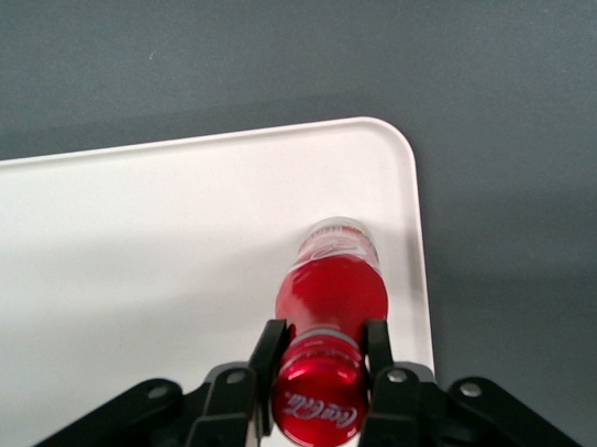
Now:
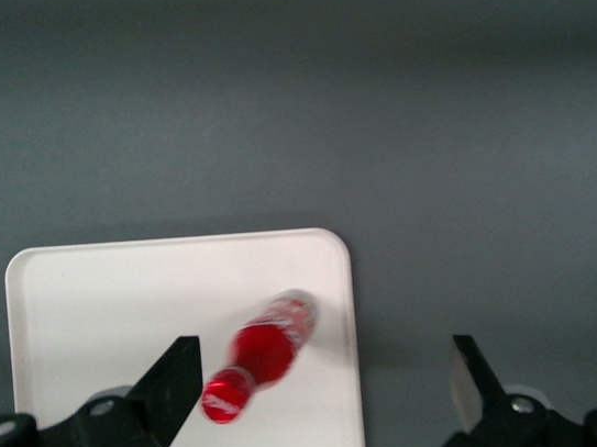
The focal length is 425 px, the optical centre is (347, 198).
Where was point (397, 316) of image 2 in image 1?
[481, 241]
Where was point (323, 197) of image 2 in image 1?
[367, 69]
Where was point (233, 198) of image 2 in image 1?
[225, 78]
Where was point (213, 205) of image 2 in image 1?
[195, 92]
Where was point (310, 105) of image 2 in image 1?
out of view
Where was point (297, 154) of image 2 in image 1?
[323, 1]
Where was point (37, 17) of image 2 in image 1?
out of view
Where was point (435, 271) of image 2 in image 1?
[536, 173]
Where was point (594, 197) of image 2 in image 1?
out of view
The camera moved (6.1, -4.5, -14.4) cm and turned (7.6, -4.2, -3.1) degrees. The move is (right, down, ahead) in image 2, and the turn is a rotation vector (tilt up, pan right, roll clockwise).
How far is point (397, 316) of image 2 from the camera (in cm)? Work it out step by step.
Same point in image 1: (481, 241)
Lens distortion: small
Without the rotation = (481, 241) rotated by (-7.6, 4.2, 3.1) degrees = (516, 310)
Disparity in x = 516 - 397 = 119 px
Pixels from centre = 516 - 347 = 169 px
Depth = (focal length * move right - pixels from centre * move ahead) / disparity = (425 * 6.1 - 169 * (-14.4)) / 119 = (2592.5 - (-2433.6)) / 119 = 5026.1 / 119 = 42.2 cm
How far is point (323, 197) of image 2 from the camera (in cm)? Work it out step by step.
Same point in image 1: (367, 69)
Lens distortion: small
Without the rotation = (367, 69) rotated by (-7.6, 4.2, 3.1) degrees = (403, 130)
Disparity in x = 403 - 323 = 80 px
Pixels from centre = 403 - 347 = 56 px
Depth = (focal length * move right - pixels from centre * move ahead) / disparity = (425 * 6.1 - 56 * (-14.4)) / 80 = (2592.5 - (-806.4)) / 80 = 3398.9 / 80 = 42.5 cm
